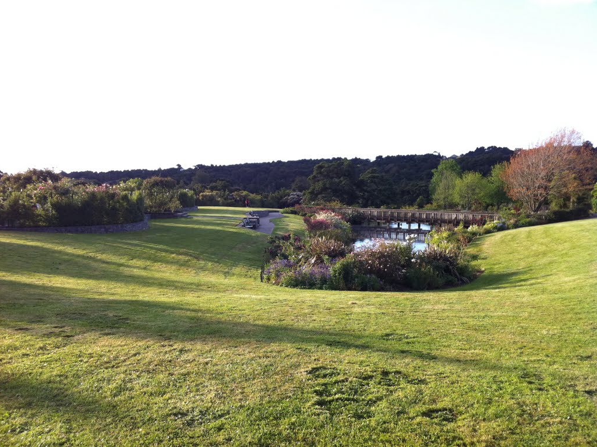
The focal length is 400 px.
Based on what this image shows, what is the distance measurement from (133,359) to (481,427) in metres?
3.51

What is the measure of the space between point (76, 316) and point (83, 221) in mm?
15454

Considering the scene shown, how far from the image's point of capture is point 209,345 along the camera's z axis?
4.95 metres

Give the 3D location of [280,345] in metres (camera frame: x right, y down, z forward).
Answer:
(-0.22, 1.53, 4.98)

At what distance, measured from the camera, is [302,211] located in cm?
4322

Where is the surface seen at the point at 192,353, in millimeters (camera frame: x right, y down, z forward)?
(-1243, 1528, 4646)

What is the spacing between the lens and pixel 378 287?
37.8 ft

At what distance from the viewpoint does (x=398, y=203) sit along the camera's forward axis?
59399mm

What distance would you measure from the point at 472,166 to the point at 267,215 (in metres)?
42.3

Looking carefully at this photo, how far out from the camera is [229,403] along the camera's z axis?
3.51m

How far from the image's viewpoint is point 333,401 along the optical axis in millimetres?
3567

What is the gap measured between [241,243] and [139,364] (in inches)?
635

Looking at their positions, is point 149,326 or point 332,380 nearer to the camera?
point 332,380

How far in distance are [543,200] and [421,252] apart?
2388cm

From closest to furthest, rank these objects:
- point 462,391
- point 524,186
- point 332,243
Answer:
point 462,391 → point 332,243 → point 524,186

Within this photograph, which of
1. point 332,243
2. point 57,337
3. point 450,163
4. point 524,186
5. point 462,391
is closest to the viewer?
point 462,391

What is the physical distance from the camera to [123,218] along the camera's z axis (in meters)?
21.1

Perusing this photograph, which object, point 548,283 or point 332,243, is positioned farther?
point 332,243

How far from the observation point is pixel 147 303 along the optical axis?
24.7 feet

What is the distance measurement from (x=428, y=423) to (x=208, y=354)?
254 cm

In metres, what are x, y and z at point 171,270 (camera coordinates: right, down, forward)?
(-4.30, 1.61, 13.45)

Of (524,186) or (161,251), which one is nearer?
(161,251)

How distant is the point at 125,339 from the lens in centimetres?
509
